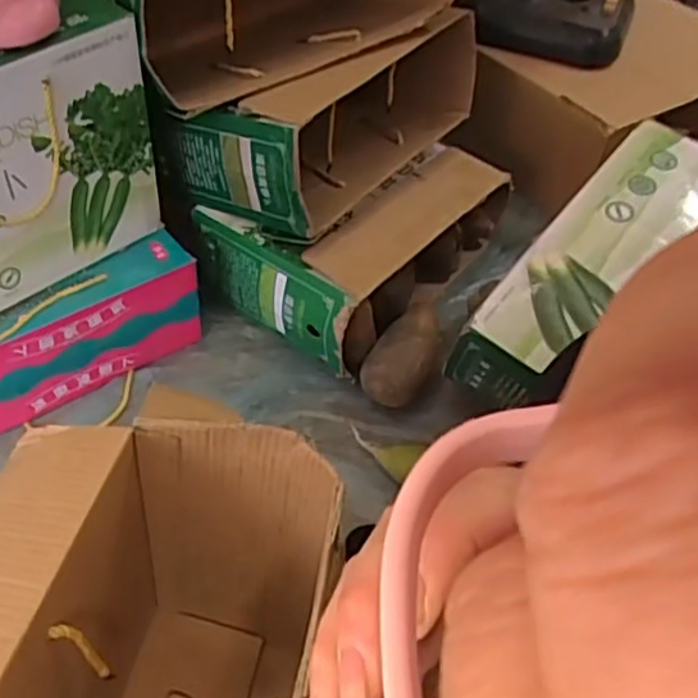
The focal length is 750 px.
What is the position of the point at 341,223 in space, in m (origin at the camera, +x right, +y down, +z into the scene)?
(-0.014, -0.155, 0.926)

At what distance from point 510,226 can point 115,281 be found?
0.616 meters

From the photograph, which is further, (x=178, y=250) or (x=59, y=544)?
(x=178, y=250)

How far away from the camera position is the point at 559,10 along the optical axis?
1178mm

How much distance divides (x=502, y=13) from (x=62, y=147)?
2.414ft

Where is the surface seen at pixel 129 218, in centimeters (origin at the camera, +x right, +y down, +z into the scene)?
(-26.2, -15.7, 85.7)

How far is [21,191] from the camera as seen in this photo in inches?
28.45

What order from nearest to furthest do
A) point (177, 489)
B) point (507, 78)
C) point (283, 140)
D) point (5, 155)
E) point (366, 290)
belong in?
point (177, 489)
point (5, 155)
point (283, 140)
point (366, 290)
point (507, 78)

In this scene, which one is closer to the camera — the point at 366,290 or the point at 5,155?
the point at 5,155

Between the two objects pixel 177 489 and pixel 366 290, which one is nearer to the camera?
pixel 177 489

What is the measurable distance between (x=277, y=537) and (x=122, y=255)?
47.7cm

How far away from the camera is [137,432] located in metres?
0.428

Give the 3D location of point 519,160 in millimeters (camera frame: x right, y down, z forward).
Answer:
(243, -281, 1173)

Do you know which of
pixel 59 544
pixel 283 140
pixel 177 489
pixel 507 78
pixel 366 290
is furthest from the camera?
pixel 507 78

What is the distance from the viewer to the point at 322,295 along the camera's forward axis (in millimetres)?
877

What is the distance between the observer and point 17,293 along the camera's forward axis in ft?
2.601

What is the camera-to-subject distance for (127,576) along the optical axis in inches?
19.63

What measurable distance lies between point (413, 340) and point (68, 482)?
22.80 inches

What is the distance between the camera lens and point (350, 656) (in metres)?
0.180

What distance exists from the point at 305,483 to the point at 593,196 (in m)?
0.569

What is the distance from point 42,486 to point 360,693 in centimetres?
28.7

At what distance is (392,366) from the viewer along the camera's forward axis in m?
0.901

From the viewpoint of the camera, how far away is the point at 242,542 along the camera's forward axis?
534mm
